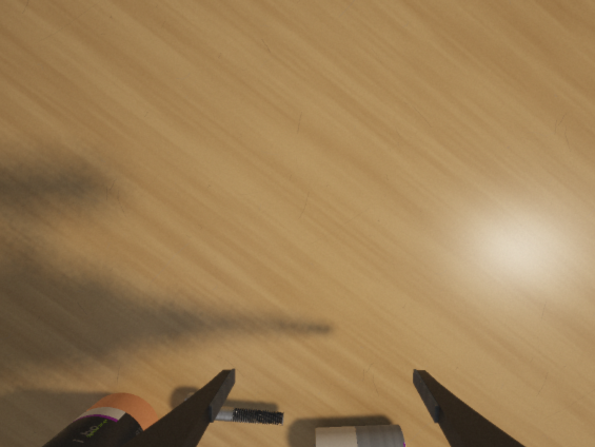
| tool tip to the bolt (inches) | 3 |
| remaining stroke from fingertips to the spot at pixel column 568, row 55 (inches) | 2 |
| fingertip-to-spot at pixel column 42, row 310 distance (inches) | 7 |
| the spot at pixel column 419, row 367 lateral position vs fingertips (inches; positive means right) | 2 |
| alignment offset from the gripper's centerline to the spot at pixel column 568, row 55 (inches; count right and down as positive) | (5, -6) |
